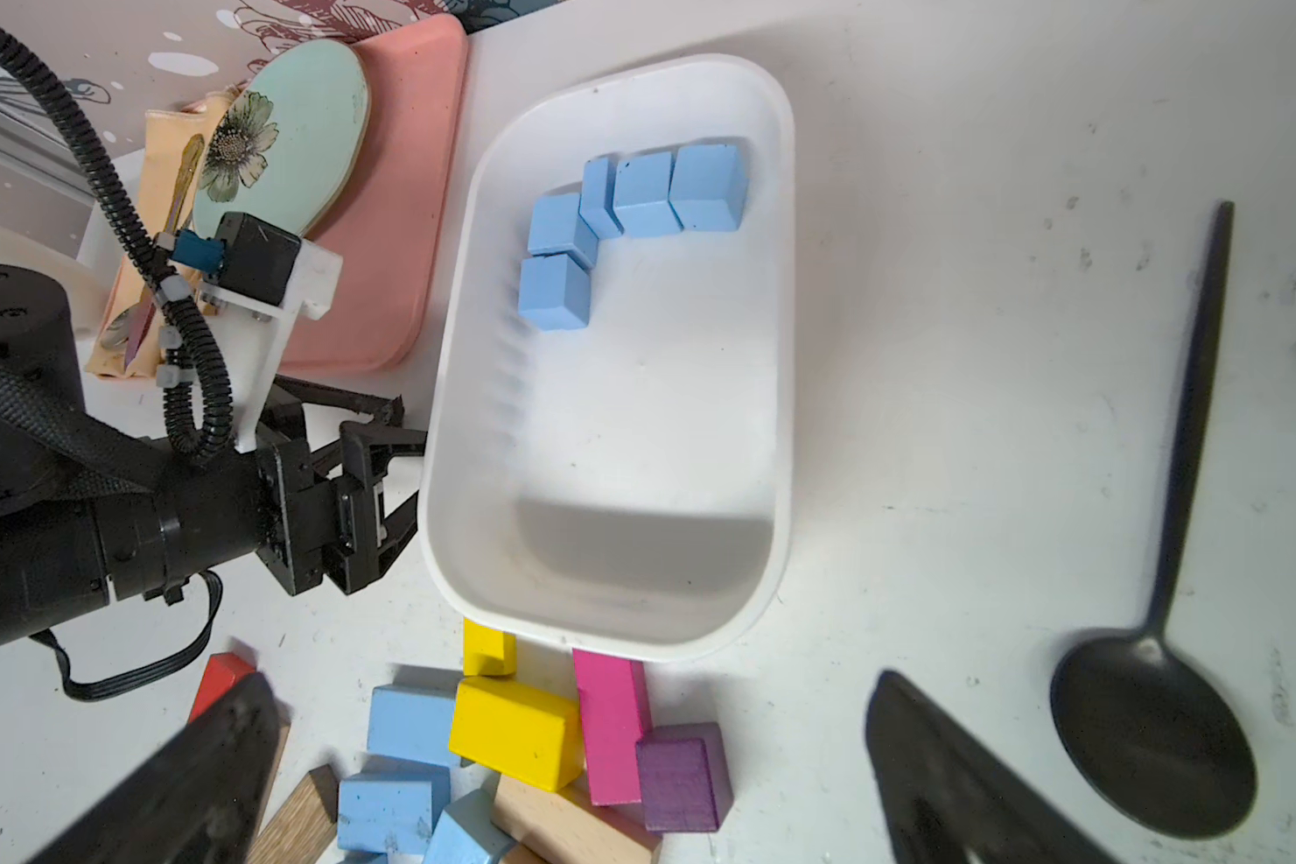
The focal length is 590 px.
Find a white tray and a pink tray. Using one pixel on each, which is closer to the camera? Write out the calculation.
White tray: pixel (608, 461), depth ~ 30.7 cm
Pink tray: pixel (381, 224), depth ~ 43.4 cm
Compare the depths: 30.7 < 43.4
Closer to the camera: white tray
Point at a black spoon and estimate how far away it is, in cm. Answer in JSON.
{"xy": [1151, 731], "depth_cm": 18.8}
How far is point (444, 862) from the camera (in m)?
0.26
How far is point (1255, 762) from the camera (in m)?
0.18
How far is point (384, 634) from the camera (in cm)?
34.1
